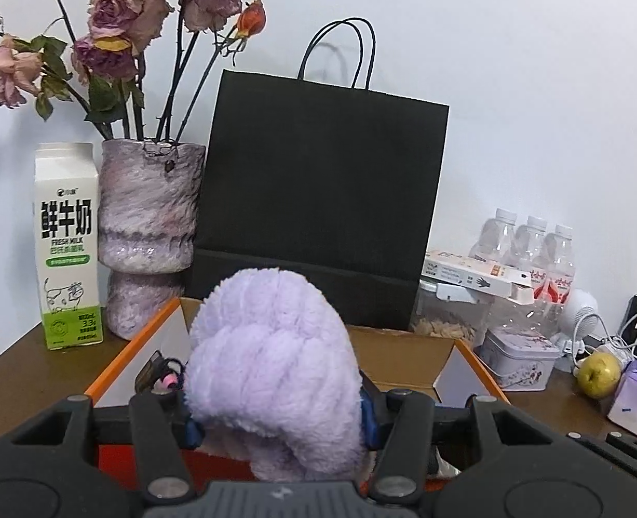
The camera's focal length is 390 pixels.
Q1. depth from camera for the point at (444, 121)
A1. Around 383 millimeters.

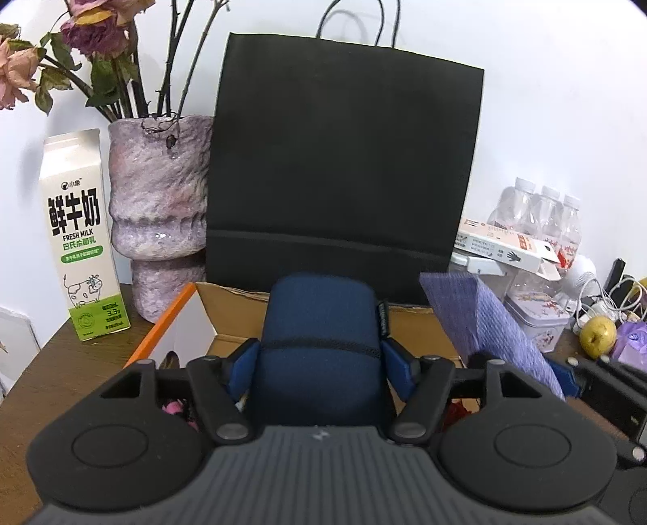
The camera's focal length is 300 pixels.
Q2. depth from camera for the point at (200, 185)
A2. Around 280 millimeters.

